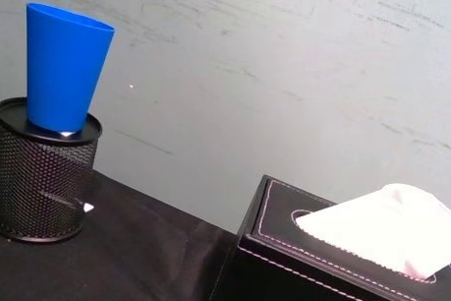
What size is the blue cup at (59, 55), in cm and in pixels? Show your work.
Real span ≈ 9.5 cm
Edges: (39, 125), (72, 12)
Apparent span = √((72 − 39)² + (125 − 12)²) = 118 px
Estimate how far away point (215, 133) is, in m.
0.668
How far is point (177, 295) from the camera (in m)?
0.323
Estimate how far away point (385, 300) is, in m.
0.235
